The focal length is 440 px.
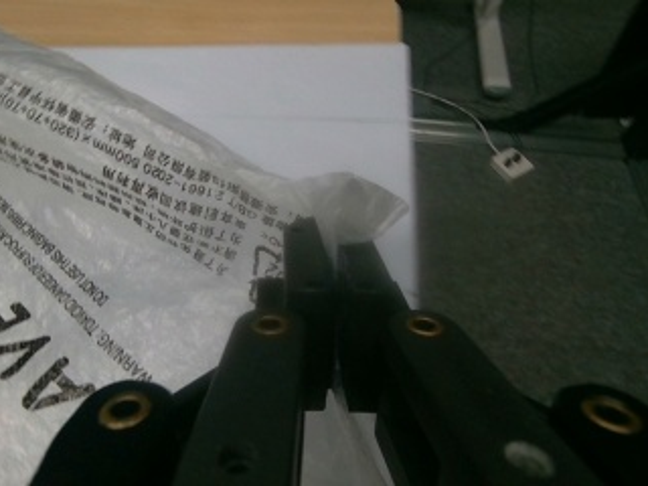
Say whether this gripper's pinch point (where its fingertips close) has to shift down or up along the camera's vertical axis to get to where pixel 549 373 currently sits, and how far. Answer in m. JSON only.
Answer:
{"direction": "down", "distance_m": 0.240}

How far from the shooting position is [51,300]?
0.111m

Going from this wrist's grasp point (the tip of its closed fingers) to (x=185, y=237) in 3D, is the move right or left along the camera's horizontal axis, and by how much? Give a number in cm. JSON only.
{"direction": "left", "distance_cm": 4.1}

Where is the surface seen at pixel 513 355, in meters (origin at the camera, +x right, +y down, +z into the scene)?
(0.362, 0.217, 0.878)

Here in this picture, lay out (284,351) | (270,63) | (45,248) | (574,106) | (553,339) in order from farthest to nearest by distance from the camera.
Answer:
(574,106) → (553,339) → (270,63) → (45,248) → (284,351)

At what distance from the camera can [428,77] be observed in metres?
1.258

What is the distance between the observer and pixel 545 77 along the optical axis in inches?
49.21

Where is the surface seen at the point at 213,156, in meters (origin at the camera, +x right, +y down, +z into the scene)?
(-0.035, -0.027, 0.136)

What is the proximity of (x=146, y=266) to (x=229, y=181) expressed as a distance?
35mm

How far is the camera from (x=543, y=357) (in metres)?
0.877

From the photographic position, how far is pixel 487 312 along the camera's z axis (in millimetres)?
919

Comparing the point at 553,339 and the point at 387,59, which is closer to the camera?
the point at 387,59

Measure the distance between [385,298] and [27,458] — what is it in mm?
84

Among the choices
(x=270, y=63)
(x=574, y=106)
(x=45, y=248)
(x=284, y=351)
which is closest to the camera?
(x=284, y=351)

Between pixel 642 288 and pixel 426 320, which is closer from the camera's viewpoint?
pixel 426 320

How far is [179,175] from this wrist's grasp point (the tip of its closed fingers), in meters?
0.057

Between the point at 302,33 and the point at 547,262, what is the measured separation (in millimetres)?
889

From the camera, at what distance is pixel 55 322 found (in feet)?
0.346

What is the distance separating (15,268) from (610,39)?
5.394ft

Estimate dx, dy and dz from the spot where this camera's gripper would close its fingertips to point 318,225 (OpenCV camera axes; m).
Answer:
(-0.001, -0.011, 0.001)

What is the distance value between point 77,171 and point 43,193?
13 mm

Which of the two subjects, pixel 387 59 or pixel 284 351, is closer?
pixel 284 351

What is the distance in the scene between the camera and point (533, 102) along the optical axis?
119.9cm

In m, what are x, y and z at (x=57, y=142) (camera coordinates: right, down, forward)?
(-0.093, -0.035, 0.145)

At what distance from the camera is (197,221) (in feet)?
0.426

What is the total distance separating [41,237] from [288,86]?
0.119m

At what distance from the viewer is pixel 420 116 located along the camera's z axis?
1.196 meters
